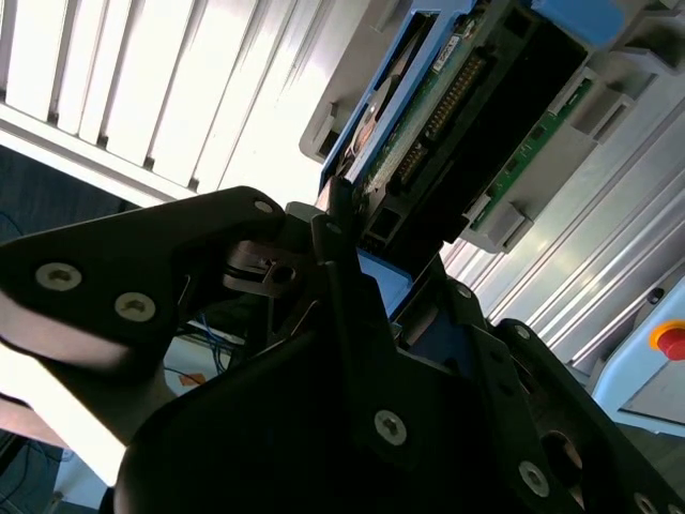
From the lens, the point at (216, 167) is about 35.9 centimeters away.
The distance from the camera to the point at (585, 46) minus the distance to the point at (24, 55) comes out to -20.2 centimeters.
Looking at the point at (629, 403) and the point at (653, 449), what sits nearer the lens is the point at (629, 403).
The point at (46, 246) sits 7.3 centimeters from the camera.
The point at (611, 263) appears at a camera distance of 40.0 centimeters.
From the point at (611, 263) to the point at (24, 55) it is 52.7 centimeters.
